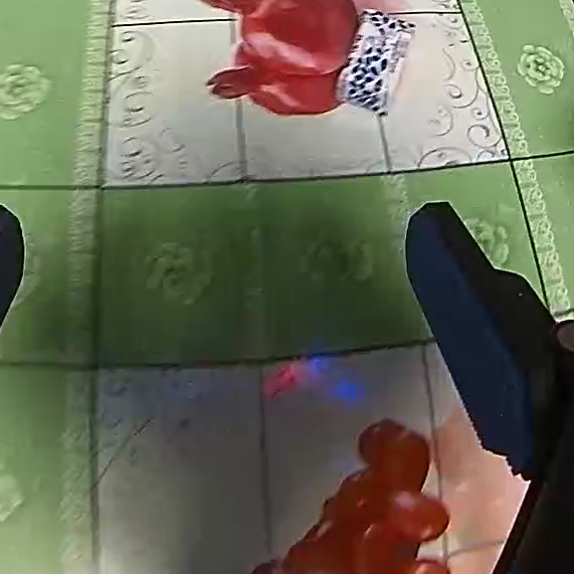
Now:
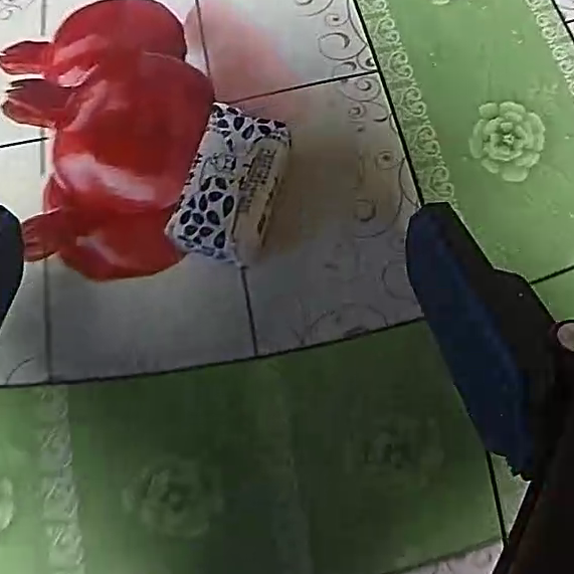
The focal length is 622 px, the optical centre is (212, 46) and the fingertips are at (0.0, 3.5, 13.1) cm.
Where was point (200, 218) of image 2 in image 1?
[366, 71]
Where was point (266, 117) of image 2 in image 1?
[400, 21]
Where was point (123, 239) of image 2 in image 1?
[296, 90]
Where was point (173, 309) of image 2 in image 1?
[332, 138]
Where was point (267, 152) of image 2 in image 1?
[404, 40]
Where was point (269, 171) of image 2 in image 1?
[403, 53]
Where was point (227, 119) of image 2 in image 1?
[378, 17]
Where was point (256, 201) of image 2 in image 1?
[396, 70]
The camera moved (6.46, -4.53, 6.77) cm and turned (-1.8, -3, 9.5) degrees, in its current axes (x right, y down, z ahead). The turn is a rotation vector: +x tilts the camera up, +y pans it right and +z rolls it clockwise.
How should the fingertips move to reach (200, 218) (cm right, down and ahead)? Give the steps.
Same point in image 1: (366, 71)
Lens distortion: small
Without the rotation = (366, 71) rotated by (1.8, 3, -9.5) degrees = (401, 23)
Disparity in x = 401 - 200 = 201 px
Pixels from centre = 401 - 212 = 189 px
Depth = (focal length · move right - pixels from centre · move ahead) / disparity = (622 · 6.46 - 189 · 6.77) / 201 = (4018.12 - 1279.53) / 201 = 2738.59 / 201 = 13.6 cm
Right of the camera = (x - centre x) · depth / focal length = (200 - 212) · 13.6 / 622 = -0.3 cm
Down from the camera = (y - centre y) · depth / focal length = (218 - 46) · 13.6 / 622 = 3.8 cm
Offset = (right, down, depth) - fingertips = (-0.3, 3.8, 13.6) - (0.0, 3.5, 13.1) = (-0.3, 0.3, 0.5) cm
Between the fingers? yes
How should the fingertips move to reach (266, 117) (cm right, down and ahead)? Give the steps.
Same point in image 1: (400, 21)
Lens distortion: small
Without the rotation = (400, 21) rotated by (1.8, 3, -9.5) degrees = (428, -33)
Disparity in x = 428 - 266 = 162 px
Pixels from centre = 428 - 212 = 216 px
Depth = (focal length · move right - pixels from centre · move ahead) / disparity = (622 · 6.46 - 216 · 6.77) / 162 = (4018.12 - 1462.32) / 162 = 2555.8 / 162 = 15.8 cm
Right of the camera = (x - centre x) · depth / focal length = (266 - 212) · 15.8 / 622 = 1.4 cm
Down from the camera = (y - centre y) · depth / focal length = (117 - 46) · 15.8 / 622 = 1.8 cm
Offset = (right, down, depth) - fingertips = (1.4, 1.8, 15.8) - (0.0, 3.5, 13.1) = (1.4, -1.7, 2.7) cm
Between the fingers? no
